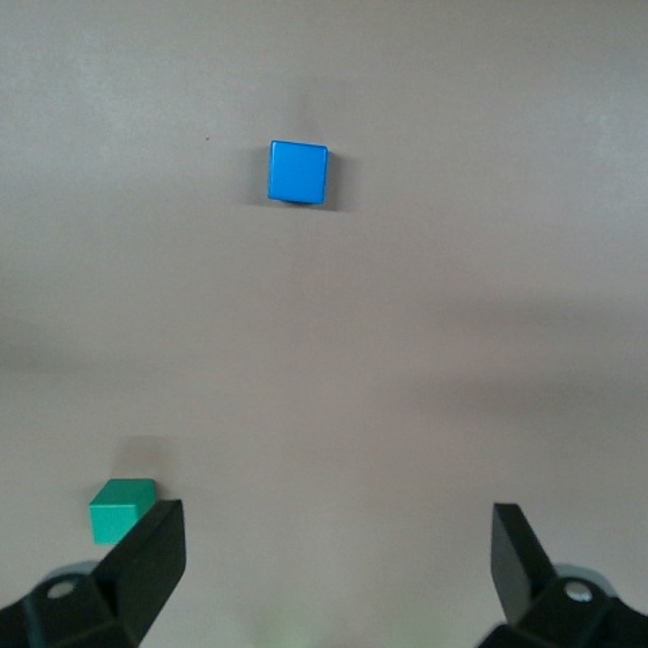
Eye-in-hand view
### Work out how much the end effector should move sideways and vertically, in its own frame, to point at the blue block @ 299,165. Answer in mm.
56 millimeters left and 165 millimeters up.

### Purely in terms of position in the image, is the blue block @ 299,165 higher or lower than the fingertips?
Higher.

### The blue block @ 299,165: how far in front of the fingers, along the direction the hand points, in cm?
31.3 centimeters.

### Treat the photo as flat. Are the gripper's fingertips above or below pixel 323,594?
Above.

